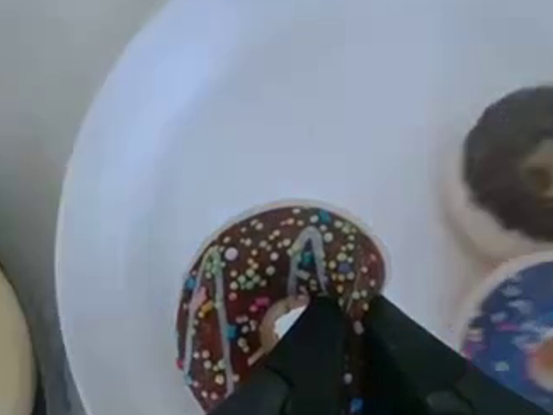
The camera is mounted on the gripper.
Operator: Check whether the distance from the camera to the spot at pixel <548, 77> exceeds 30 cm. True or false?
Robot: false
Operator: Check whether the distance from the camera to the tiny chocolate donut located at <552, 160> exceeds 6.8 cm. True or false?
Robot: true
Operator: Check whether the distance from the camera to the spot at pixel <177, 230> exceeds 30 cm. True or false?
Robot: false
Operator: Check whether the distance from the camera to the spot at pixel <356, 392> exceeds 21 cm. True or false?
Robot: false
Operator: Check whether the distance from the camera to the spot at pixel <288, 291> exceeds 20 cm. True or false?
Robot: false
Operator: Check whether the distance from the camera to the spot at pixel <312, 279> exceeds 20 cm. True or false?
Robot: false
